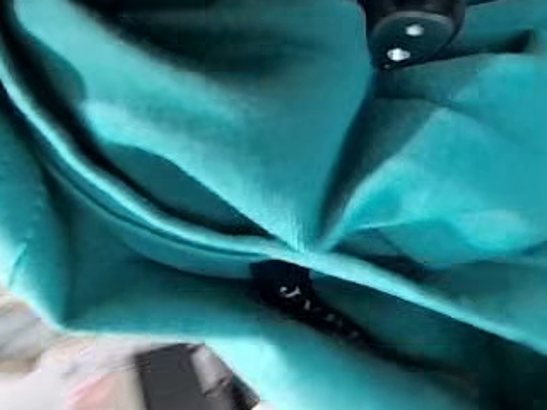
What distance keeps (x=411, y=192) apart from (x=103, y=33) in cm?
4.6

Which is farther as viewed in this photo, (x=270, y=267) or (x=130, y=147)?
(x=270, y=267)

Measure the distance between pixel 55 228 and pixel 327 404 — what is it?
0.054 m

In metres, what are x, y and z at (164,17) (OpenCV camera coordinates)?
(-0.015, -0.027, 0.071)

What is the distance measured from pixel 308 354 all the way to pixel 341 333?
1.1 centimetres

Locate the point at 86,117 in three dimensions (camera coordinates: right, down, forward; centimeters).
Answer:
(-2.6, -1.2, 6.9)

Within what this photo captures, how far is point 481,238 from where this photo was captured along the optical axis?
79mm

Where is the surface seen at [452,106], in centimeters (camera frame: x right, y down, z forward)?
(2.5, -1.4, 7.4)

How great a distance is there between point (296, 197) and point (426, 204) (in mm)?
19

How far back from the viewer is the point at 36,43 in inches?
2.66

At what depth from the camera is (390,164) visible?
0.068 metres

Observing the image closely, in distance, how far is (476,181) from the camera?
7.3cm

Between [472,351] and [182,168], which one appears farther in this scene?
[472,351]

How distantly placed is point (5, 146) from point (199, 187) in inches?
1.16

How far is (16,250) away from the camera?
7.3 centimetres

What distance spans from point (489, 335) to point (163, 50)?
0.082m

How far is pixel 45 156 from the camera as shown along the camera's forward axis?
7.5 cm

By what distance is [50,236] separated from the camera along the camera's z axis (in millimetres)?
76

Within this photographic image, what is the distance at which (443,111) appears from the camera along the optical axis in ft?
0.232

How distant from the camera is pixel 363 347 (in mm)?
100

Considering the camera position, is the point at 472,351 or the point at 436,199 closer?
the point at 436,199
